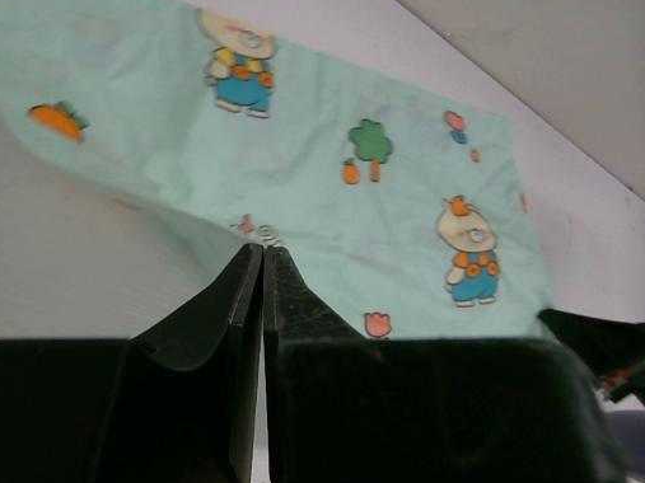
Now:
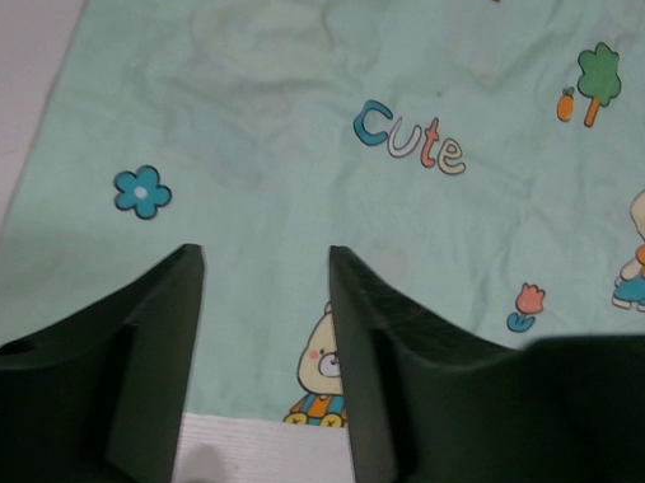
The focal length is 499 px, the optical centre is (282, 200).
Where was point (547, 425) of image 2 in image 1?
on the gripper
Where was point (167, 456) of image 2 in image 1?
on the gripper
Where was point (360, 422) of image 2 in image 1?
on the gripper
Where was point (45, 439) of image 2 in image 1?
on the gripper
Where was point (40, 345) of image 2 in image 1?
on the gripper
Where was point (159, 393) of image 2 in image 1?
on the gripper
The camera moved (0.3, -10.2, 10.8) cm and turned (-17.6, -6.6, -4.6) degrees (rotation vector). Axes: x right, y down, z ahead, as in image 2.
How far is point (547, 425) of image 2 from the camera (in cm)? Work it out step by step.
Same point in image 1: it moves with the camera, so can't triangulate
Depth by eye ≈ 3.5 cm
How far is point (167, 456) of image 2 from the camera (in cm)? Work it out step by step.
Same point in image 1: it moves with the camera, so can't triangulate
Depth by eye ≈ 10.8 cm
